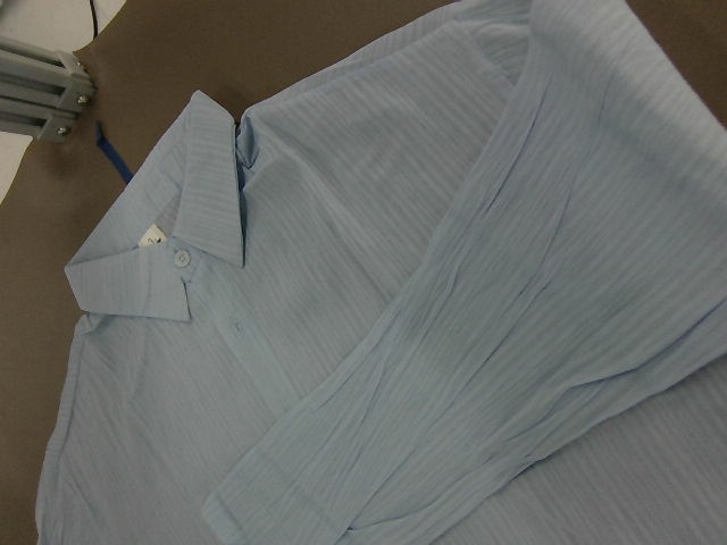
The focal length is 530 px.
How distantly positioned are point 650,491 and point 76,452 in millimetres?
451

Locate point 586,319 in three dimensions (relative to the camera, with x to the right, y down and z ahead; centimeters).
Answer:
(11.5, 2.5, 27.3)

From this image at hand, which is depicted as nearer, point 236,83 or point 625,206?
point 625,206

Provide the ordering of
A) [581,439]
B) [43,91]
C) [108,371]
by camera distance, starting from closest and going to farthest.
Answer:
[581,439]
[43,91]
[108,371]

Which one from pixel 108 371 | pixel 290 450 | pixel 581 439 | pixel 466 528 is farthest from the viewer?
pixel 108 371

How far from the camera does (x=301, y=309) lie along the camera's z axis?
352 mm

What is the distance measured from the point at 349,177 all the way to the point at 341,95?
51 mm

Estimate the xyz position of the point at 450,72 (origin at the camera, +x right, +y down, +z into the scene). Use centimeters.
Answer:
(4.8, -11.3, 29.8)

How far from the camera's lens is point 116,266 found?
424mm

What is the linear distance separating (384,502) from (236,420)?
12.4 cm

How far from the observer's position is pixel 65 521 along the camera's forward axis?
1.571 ft

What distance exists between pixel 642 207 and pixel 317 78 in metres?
0.206

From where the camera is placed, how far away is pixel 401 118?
1.025 feet

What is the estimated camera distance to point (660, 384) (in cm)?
25.9

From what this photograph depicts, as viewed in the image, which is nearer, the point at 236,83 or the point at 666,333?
the point at 666,333

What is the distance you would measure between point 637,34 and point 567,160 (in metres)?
0.064

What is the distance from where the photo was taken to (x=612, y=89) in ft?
0.781

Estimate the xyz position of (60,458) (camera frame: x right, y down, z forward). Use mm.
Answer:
(-276, 170, 475)

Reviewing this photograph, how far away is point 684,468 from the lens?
0.259m

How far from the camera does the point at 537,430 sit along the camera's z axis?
28.7 cm

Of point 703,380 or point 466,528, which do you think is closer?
point 703,380

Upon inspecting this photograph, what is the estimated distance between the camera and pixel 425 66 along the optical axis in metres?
0.304

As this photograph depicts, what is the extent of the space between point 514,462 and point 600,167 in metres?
0.166
